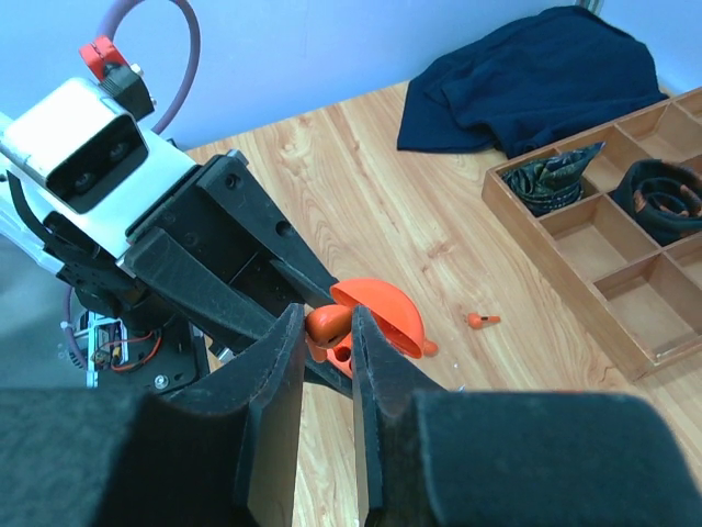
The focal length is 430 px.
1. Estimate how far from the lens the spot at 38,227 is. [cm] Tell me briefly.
The spot at 38,227 sits 29.2 cm from the camera.
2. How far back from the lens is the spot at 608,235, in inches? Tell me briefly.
The spot at 608,235 has a depth from the camera of 18.6 in.
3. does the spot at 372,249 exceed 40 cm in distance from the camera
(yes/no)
Yes.
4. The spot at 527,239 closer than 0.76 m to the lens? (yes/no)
Yes.
